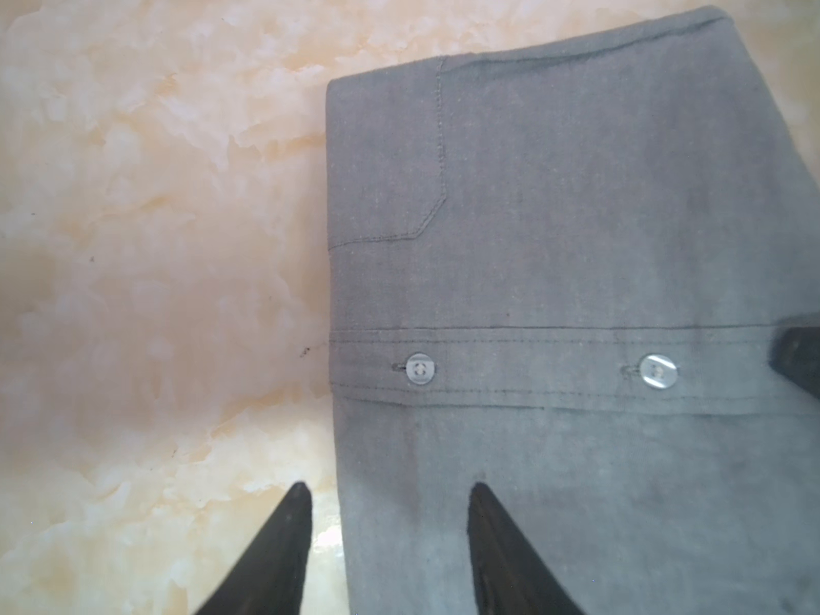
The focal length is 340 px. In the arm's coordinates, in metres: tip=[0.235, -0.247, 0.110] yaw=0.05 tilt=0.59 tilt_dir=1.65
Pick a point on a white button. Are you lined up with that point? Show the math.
White button: at (657, 370)
Spot straight below the gripper: (387, 427)
Gap right in the image ≈ 0.114 m
Gap up in the image ≈ 0.031 m
Image right, in the arm's axes = (cos(yaw), sin(yaw)) = (cos(0.05), sin(0.05)) = (0.999, 0.050)
Image up, in the arm's axes = (-sin(yaw), cos(yaw)) = (-0.050, 0.999)
Move = gap right × image right + gap up × image up = 0.114 × (0.999, 0.050) + 0.031 × (-0.050, 0.999) = (0.112, 0.037) m
Goal = tip + move = (0.235, -0.247) + (0.112, 0.037) = (0.347, -0.210) m
Length of the move = √(0.112² + 0.037²) = 0.118 m
Lined up (within 0.02 m)? 0.118 ≥ 0.02, so no
